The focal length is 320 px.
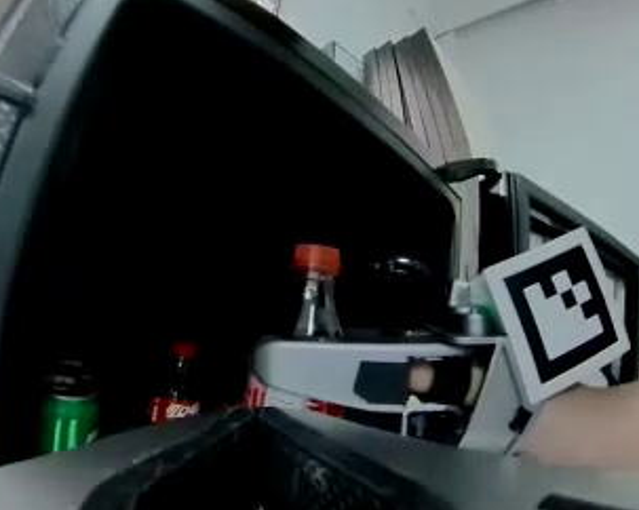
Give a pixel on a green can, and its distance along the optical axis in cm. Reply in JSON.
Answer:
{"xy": [68, 412], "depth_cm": 17.7}

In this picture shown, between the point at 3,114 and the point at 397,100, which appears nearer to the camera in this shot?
the point at 3,114

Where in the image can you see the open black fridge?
[144,190]

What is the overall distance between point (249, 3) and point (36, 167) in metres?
0.129

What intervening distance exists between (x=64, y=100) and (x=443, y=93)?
923 millimetres

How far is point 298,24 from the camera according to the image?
1.105m

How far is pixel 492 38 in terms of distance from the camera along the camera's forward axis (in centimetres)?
166.2

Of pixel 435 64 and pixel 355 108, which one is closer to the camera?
pixel 355 108

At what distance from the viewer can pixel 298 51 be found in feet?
0.512

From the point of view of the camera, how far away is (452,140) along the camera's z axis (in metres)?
0.752

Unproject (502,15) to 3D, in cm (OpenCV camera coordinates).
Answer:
(112.2, -136.5, 153.9)

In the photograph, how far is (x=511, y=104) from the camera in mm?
1536

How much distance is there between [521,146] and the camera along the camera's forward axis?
146.6 centimetres

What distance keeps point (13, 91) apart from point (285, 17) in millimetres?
1502

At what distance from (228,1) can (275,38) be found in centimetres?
3.0

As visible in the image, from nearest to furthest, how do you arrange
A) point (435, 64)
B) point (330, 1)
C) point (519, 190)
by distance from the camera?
1. point (519, 190)
2. point (435, 64)
3. point (330, 1)

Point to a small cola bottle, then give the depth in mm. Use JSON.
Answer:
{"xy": [180, 384], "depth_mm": 308}

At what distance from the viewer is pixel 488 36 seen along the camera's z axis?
5.521 feet

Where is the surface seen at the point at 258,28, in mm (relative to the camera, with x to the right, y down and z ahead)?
(-26, -114, 139)

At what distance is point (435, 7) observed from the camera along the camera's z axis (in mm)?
1729
